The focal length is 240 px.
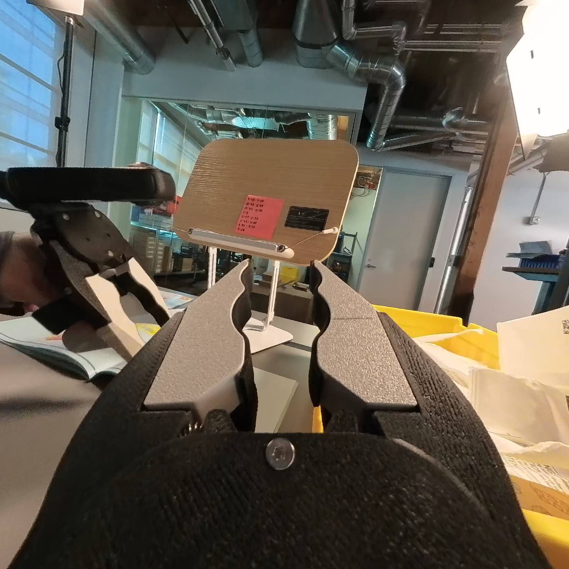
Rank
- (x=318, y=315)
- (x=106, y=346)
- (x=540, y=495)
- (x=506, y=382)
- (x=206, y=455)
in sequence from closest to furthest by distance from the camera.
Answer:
(x=206, y=455) → (x=318, y=315) → (x=540, y=495) → (x=506, y=382) → (x=106, y=346)

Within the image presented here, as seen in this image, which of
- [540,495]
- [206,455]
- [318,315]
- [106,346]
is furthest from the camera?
[106,346]

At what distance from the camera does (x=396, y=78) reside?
7.523ft

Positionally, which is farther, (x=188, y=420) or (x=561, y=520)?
(x=561, y=520)

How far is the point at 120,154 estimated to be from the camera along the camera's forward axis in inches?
129.44

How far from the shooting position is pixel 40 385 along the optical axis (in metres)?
0.221

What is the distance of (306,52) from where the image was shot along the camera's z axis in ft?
7.891

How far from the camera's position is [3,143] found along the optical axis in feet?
7.788

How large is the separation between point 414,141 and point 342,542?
401.6 centimetres

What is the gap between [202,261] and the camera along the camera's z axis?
14.240 feet

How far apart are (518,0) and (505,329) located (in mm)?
3406

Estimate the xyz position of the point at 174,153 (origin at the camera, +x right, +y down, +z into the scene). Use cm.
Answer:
(-210.0, -249.7, 464.1)

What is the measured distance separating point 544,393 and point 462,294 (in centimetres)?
278.3

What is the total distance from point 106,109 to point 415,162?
13.554 feet

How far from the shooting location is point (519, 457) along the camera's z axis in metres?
0.127

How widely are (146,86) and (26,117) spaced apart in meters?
1.287

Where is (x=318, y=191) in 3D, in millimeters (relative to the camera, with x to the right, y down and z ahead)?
(58, -160, 419)

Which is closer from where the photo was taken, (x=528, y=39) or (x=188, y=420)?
(x=188, y=420)

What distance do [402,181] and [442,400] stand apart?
14.328 feet

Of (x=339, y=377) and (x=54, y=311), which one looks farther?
(x=54, y=311)

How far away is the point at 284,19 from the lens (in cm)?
259.8

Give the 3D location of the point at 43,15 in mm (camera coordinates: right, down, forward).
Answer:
(-2471, -2756, 2479)

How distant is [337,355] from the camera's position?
77mm
